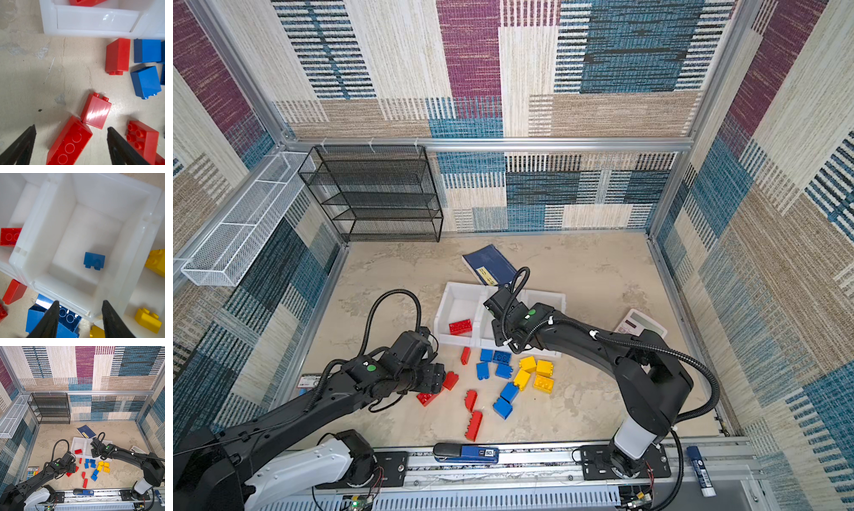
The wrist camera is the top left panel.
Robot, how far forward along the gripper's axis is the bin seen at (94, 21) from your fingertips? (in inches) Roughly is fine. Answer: 2 in
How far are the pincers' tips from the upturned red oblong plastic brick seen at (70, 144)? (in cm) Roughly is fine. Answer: 4 cm
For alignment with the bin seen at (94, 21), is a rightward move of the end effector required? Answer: Yes
